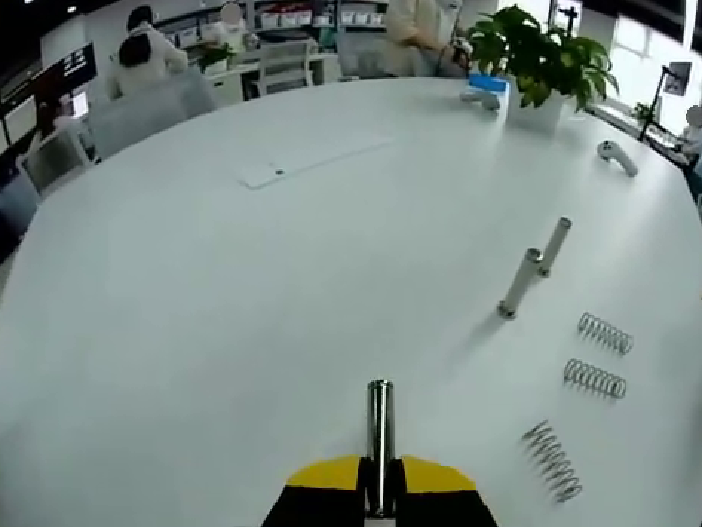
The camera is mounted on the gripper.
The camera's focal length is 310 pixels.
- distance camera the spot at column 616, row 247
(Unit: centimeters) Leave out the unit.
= 29.0
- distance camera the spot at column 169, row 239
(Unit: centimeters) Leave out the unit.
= 30.7
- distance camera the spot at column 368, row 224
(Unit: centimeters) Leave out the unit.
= 30.3
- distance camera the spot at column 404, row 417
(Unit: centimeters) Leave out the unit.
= 16.2
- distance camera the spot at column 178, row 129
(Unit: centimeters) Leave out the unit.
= 70.0
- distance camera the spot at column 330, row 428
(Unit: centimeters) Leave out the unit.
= 15.9
